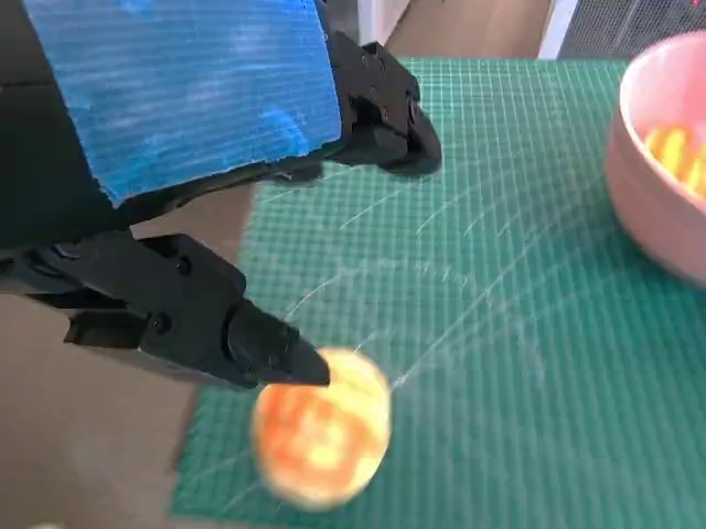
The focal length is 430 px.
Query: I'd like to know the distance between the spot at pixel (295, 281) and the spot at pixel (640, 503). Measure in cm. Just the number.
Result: 23.1
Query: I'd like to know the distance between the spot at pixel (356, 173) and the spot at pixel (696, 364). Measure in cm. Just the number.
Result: 26.1
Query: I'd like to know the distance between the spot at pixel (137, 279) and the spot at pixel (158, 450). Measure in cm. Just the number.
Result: 21.0
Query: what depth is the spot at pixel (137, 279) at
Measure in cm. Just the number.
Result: 7.4
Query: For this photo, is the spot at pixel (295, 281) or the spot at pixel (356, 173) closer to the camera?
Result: spot at pixel (295, 281)
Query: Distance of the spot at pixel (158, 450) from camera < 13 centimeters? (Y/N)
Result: N
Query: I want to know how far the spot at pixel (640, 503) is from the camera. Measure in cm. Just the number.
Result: 21.7
